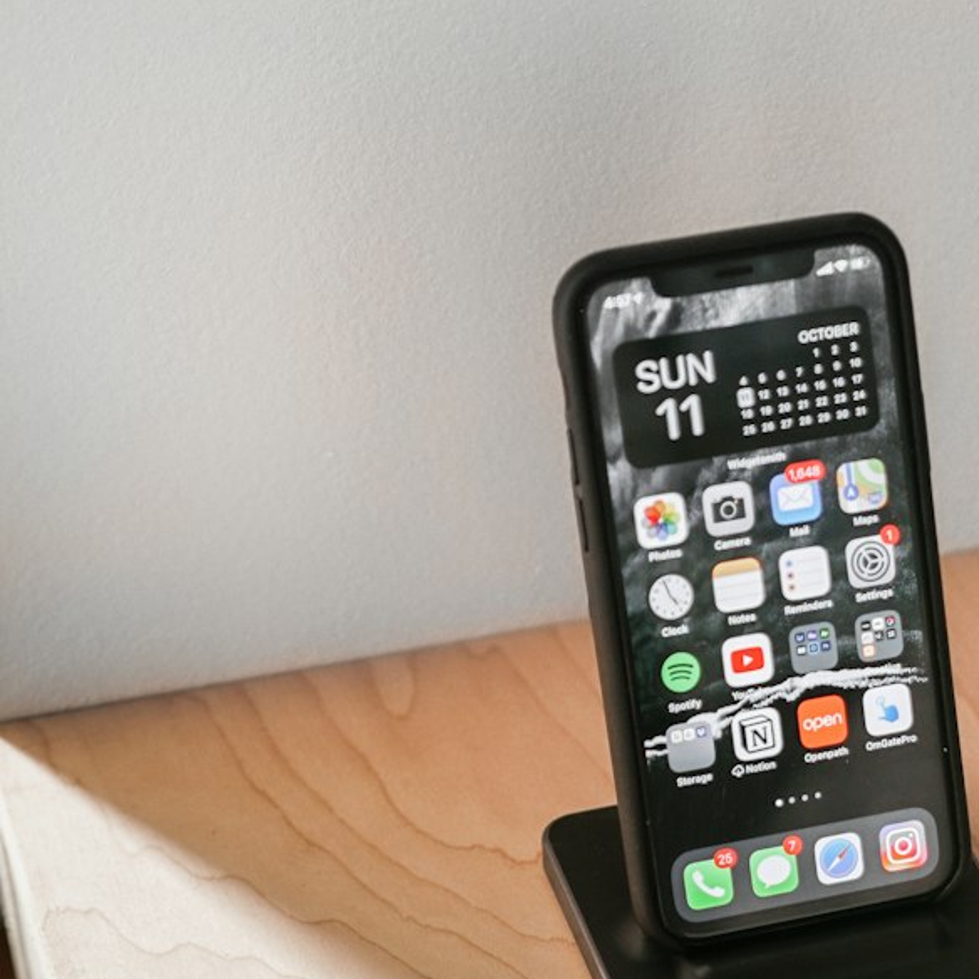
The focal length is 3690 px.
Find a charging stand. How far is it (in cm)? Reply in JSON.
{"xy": [788, 976], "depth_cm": 77.8}
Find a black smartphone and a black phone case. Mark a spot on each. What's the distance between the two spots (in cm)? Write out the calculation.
Black smartphone: at (761, 574), depth ≈ 75.2 cm
Black phone case: at (604, 555), depth ≈ 73.7 cm
Gap across the image ≈ 3.1 cm
Depth gap = 75.2 - 73.7 = 1.5 cm
Total distance = √(gap across the image² + depth gap²) = √(3.1² + 1.5²) = 3.4 cm
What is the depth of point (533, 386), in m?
0.859
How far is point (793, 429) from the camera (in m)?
0.742
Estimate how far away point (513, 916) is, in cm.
80.9
